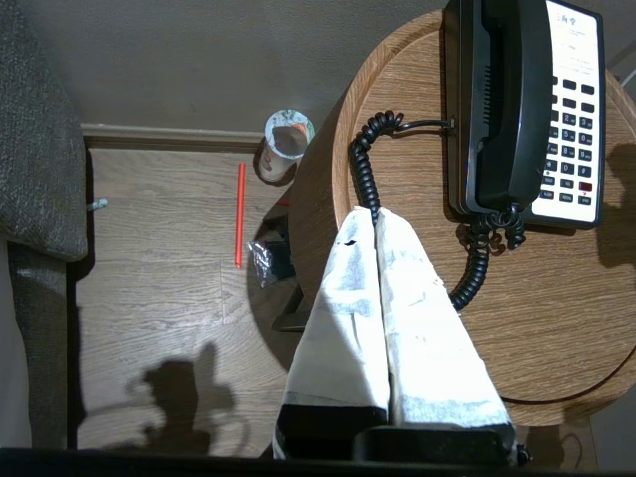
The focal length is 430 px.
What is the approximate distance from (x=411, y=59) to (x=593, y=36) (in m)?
0.176

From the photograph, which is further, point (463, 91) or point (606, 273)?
point (606, 273)

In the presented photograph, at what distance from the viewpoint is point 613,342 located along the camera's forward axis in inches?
15.93

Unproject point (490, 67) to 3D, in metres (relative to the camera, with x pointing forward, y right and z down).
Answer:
(0.354, 0.145, -0.143)

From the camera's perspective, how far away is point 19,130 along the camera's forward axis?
42.7 cm

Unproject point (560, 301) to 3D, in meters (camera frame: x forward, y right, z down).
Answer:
(0.395, 0.230, 0.060)

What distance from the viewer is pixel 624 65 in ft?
2.317

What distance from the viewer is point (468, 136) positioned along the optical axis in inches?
13.72

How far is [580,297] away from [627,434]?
841 millimetres

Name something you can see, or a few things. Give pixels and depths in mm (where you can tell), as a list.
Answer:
- paper cup (286,142): 812 mm
- red straw (239,211): 929 mm
- cord (366,166)
- handset (507,106): 328 mm

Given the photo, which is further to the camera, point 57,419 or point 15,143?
point 57,419

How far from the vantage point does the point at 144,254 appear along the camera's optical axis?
2.814 ft

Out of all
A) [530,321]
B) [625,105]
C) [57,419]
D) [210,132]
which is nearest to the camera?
[530,321]

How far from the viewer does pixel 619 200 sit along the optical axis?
440 millimetres

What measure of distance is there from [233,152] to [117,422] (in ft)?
1.901

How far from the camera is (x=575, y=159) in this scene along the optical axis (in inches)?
14.80

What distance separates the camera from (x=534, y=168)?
0.325 m

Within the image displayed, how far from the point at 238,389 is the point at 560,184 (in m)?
0.706
